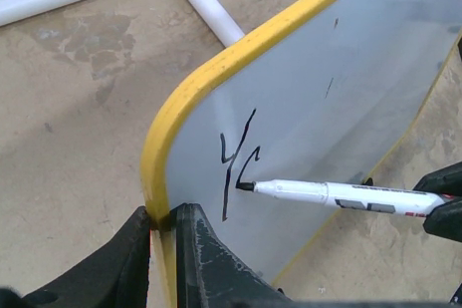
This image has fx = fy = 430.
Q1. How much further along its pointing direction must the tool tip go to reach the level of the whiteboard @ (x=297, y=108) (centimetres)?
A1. 4.3 centimetres from the fingertips.

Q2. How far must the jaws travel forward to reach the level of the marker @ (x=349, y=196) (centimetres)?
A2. Looks like 1.5 centimetres.

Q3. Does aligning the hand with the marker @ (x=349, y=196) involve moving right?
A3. yes

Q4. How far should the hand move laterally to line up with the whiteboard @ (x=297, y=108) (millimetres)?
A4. Something like 49 millimetres to the right.

